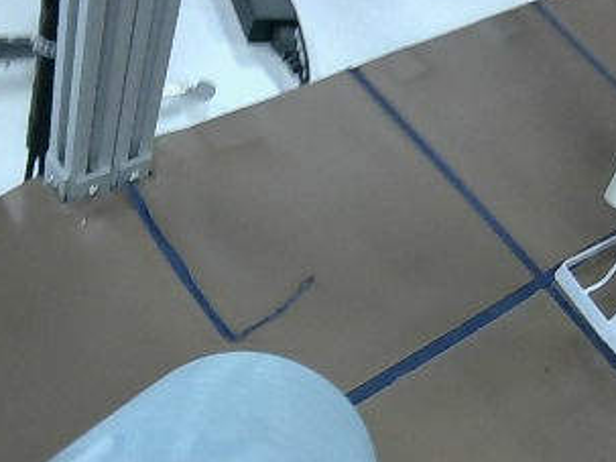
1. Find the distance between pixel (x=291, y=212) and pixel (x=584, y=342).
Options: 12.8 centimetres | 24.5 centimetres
24.5 centimetres
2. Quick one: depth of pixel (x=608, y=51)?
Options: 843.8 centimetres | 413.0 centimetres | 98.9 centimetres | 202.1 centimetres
98.9 centimetres
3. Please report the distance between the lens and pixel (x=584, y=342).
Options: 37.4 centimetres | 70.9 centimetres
70.9 centimetres
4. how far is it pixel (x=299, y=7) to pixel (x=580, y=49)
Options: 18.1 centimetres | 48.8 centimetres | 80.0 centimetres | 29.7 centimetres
29.7 centimetres
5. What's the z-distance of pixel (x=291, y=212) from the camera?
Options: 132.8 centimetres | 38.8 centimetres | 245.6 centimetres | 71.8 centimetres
71.8 centimetres
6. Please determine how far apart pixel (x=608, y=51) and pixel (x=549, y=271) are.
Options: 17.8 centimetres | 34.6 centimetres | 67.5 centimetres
34.6 centimetres
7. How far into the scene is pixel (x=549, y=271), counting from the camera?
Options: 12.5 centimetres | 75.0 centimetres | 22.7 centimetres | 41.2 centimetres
75.0 centimetres
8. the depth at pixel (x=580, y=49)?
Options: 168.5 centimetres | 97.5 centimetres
97.5 centimetres
